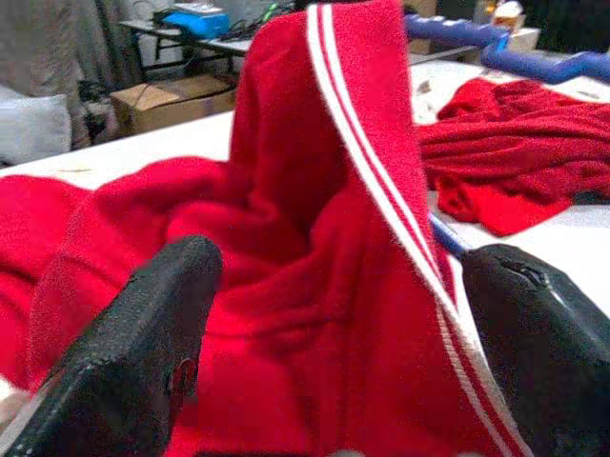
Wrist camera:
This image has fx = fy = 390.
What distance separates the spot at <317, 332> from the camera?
About 0.159 m from the camera.
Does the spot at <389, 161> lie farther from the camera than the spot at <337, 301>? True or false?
false
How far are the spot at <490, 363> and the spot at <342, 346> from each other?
They're about 0.073 m apart.
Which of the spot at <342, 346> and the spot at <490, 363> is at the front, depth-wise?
The spot at <490, 363>, I think.
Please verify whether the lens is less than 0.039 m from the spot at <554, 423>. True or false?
false
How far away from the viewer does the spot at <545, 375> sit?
Estimated at 0.067 m.
